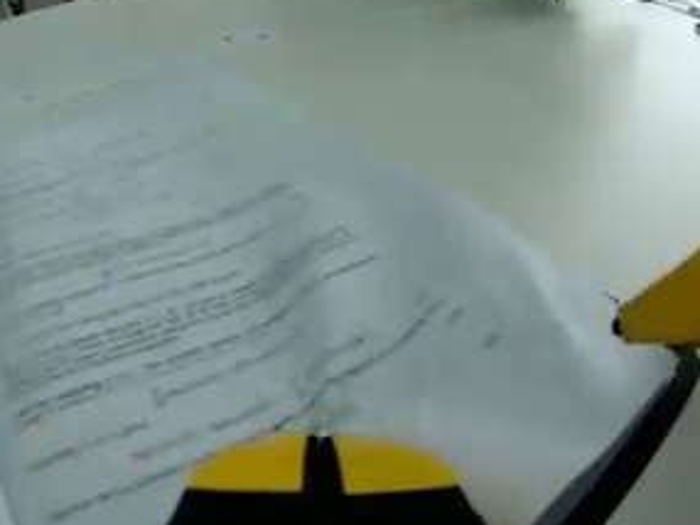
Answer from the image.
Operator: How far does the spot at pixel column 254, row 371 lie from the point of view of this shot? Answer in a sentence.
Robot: The z-distance from the camera to the spot at pixel column 254, row 371 is 0.141 m.
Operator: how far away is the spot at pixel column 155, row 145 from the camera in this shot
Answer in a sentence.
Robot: The estimated depth of the spot at pixel column 155, row 145 from the camera is 0.254 m.
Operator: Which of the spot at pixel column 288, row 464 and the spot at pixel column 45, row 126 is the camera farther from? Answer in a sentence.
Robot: In this photo, of the spot at pixel column 288, row 464 and the spot at pixel column 45, row 126, the more distant one is the spot at pixel column 45, row 126.
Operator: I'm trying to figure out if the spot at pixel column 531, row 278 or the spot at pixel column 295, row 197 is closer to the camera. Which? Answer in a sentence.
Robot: Measured from the camera, the closer of the spot at pixel column 531, row 278 and the spot at pixel column 295, row 197 is the spot at pixel column 531, row 278.
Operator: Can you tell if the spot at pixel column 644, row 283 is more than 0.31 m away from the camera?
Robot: No
